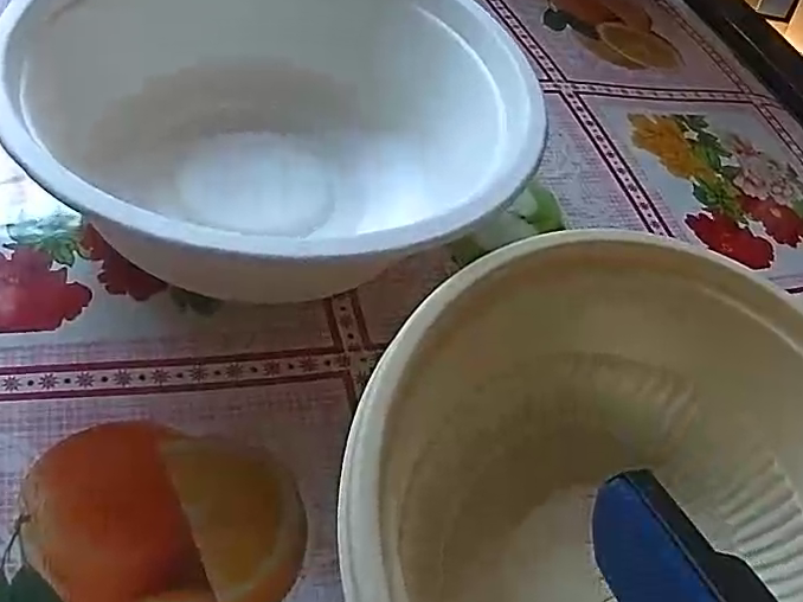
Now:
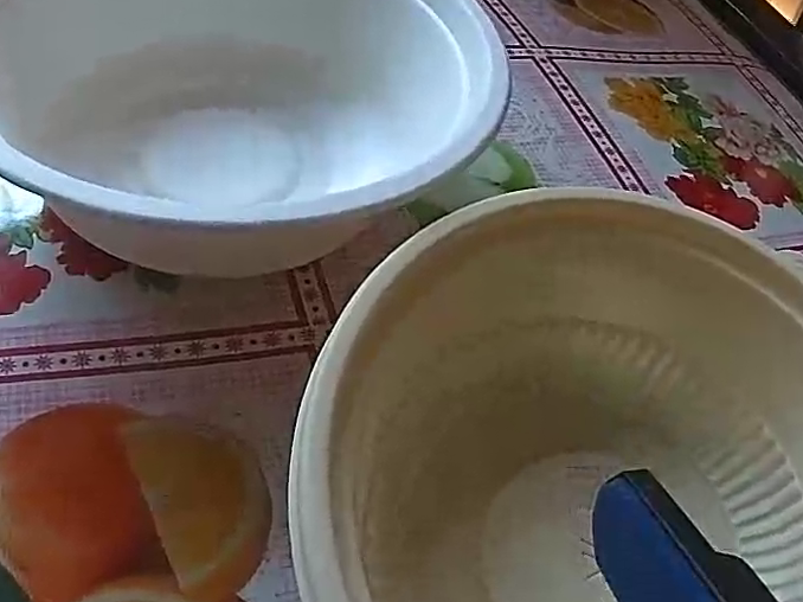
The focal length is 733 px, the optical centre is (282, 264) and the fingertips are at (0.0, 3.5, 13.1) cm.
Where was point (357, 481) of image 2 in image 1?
[397, 510]
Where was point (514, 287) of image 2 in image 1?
[546, 325]
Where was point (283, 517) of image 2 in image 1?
[323, 540]
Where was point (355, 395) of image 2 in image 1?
[398, 428]
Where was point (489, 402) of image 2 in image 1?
[521, 438]
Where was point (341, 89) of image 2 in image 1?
[373, 117]
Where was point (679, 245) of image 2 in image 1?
[698, 287]
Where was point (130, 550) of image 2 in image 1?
[169, 566]
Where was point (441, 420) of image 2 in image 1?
[478, 461]
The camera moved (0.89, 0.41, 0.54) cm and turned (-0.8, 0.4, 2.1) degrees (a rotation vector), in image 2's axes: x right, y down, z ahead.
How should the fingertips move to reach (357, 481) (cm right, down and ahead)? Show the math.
In image 1: (397, 510)
Lens distortion: too large to triangulate
Depth by eye ≈ 12.0 cm
Right of the camera ≈ 1.3 cm
Down from the camera ≈ 3.7 cm
Offset = (right, down, depth) - fingertips = (1.3, 3.7, 12.0) - (0.0, 3.5, 13.1) = (1.3, 0.2, -1.1) cm
Between the fingers? yes
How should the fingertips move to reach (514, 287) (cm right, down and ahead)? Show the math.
In image 1: (546, 325)
Lens distortion: too large to triangulate
Depth by eye ≈ 15.8 cm
Right of the camera ≈ 5.2 cm
Down from the camera ≈ 0.5 cm
Offset = (right, down, depth) - fingertips = (5.2, 0.5, 15.8) - (0.0, 3.5, 13.1) = (5.2, -3.0, 2.7) cm
Between the fingers? no
